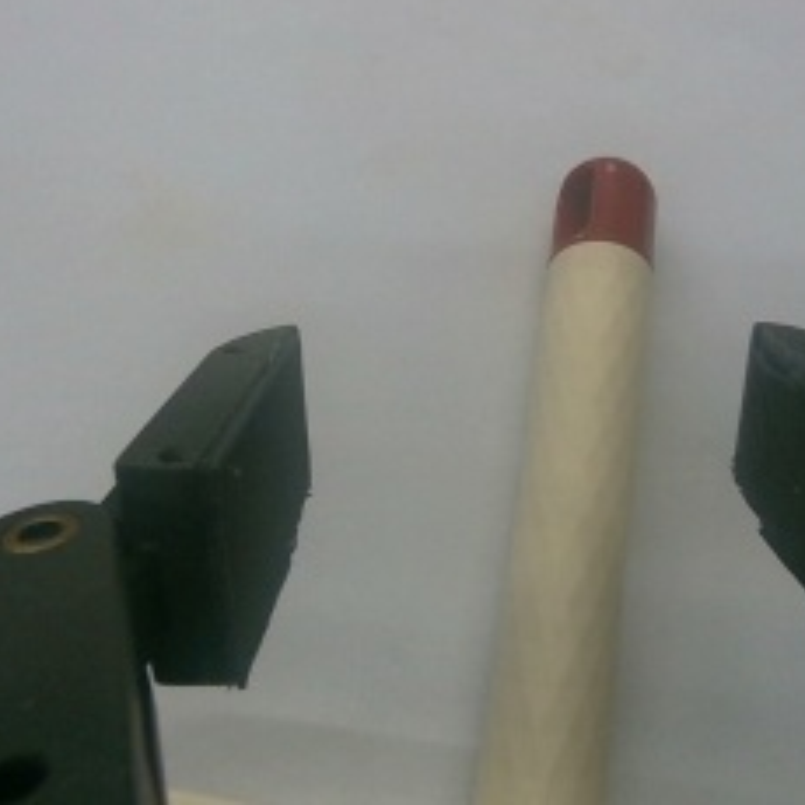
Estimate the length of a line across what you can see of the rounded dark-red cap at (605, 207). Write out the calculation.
Real span ~ 2.3 cm
Edges: (558, 200), (651, 214)
Span in pixels = sqrt((651 - 558)**2 + (214 - 200)**2) = 94 px
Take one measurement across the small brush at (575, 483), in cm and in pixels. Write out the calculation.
Real span ~ 2.2 cm
Edges: (522, 478), (630, 489)
Span in pixels = sqrt((630 - 522)**2 + (489 - 478)**2) = 109 px
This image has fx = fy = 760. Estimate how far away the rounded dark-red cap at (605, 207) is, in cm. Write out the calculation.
Distance = focal length * real span / span in pixels = 760 * 2.3 / 94 = 18.6 cm
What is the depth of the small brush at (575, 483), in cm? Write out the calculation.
Distance = focal length * real span / span in pixels = 760 * 2.2 / 109 = 15.3 cm
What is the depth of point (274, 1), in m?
0.267
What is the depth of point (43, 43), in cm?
26.1
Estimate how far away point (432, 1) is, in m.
0.261
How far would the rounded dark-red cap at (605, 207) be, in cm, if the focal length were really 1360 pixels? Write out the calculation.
Distance = focal length * real span / span in pixels = 1360 * 2.3 / 94 = 33.3 cm
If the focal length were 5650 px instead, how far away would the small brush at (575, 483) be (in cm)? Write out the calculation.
Distance = focal length * real span / span in pixels = 5650 * 2.2 / 109 = 114.0 cm
